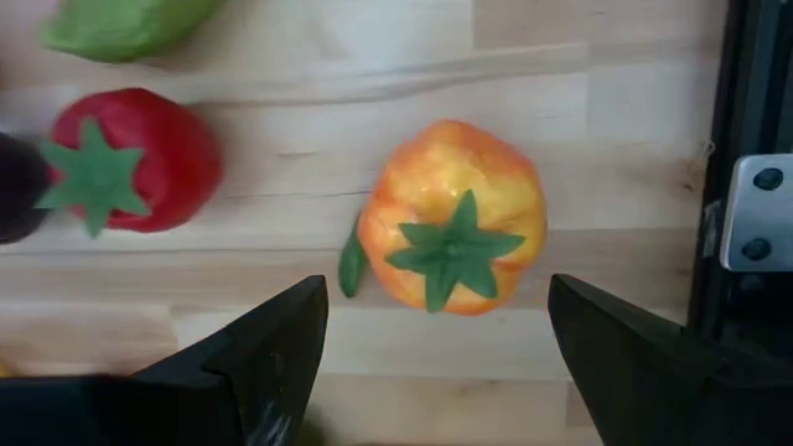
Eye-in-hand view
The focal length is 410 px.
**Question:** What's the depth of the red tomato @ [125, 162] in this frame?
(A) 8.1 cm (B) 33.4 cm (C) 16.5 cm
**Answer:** C

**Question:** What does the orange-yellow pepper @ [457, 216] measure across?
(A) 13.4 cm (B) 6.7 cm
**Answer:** B

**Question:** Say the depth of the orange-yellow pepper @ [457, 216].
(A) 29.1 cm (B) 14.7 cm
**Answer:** B

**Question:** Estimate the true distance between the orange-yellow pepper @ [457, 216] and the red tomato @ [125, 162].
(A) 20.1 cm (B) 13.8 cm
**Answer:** B

